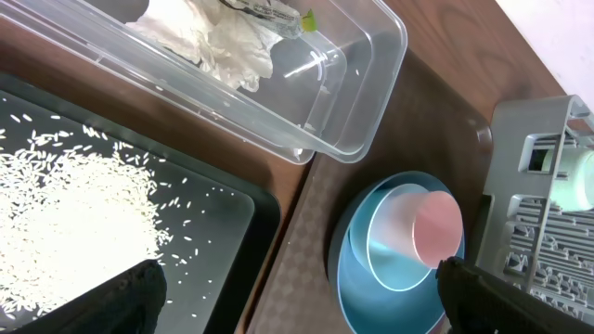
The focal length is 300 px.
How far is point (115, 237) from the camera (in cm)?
24.2
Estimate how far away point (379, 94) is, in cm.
24.9
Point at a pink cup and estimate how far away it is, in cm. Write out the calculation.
Position in the image: (418, 218)
Edges: (382, 204), (461, 240)
Apparent size = √((461 − 382)² + (240 − 204)²) = 87 px
Real size ≈ 8.9 cm
Distance from the camera = focal length × real size ÷ apparent size = 300 × 8.9 ÷ 87 = 30.7 cm
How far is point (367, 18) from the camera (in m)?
0.25
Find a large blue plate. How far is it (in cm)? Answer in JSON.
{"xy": [380, 310], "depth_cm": 37.6}
